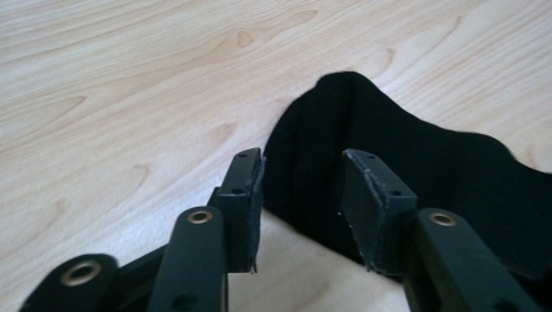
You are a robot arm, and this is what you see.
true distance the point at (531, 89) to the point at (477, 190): 9.2 cm
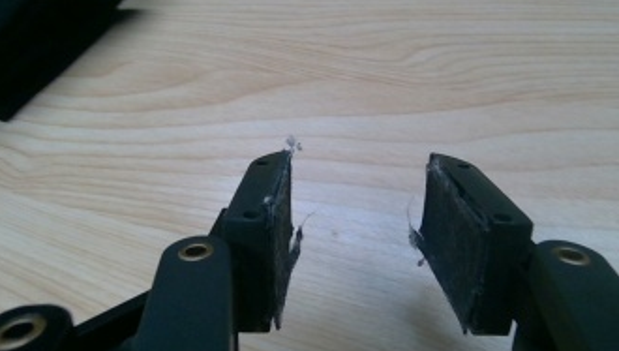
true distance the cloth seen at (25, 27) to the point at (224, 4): 9.8 cm
